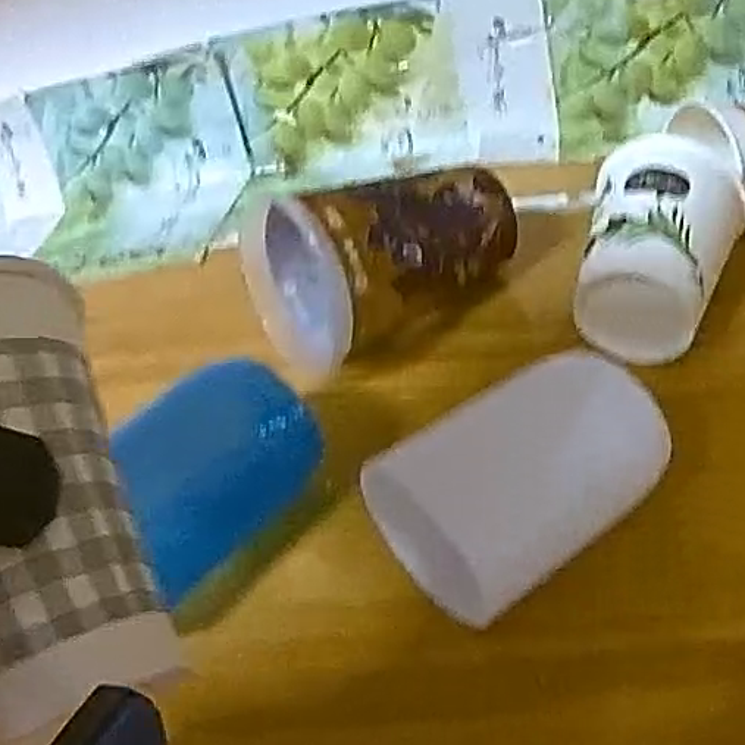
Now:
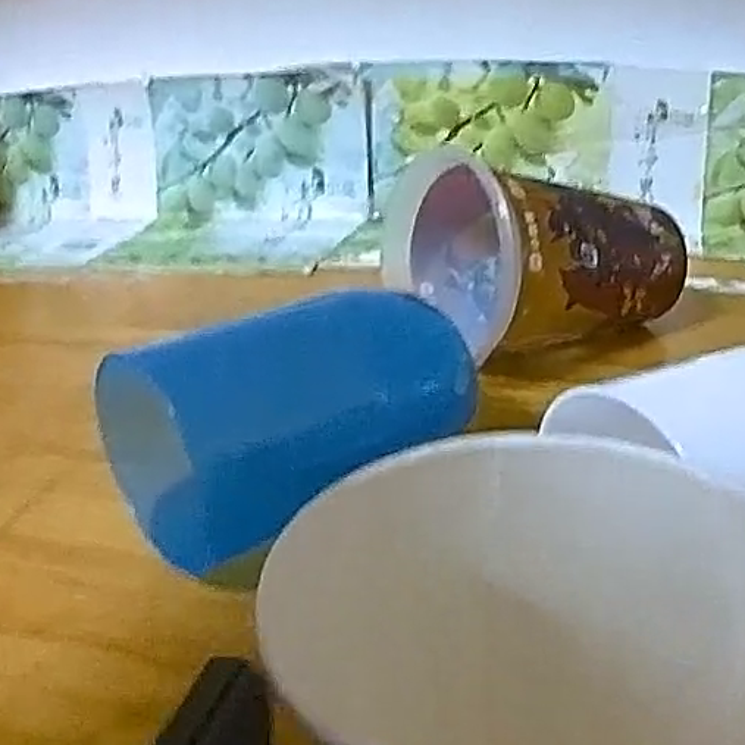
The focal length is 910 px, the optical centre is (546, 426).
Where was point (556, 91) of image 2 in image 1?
[395, 30]
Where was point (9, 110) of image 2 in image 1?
out of view
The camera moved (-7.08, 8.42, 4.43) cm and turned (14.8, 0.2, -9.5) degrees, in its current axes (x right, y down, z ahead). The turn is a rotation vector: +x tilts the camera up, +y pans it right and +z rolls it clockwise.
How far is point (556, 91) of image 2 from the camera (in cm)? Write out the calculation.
In image 1: (395, 30)
Lens distortion: too large to triangulate
Estimated depth ≈ 52.2 cm
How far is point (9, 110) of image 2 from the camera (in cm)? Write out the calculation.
In image 1: out of view, so can't triangulate
Estimated depth ≈ 55.2 cm
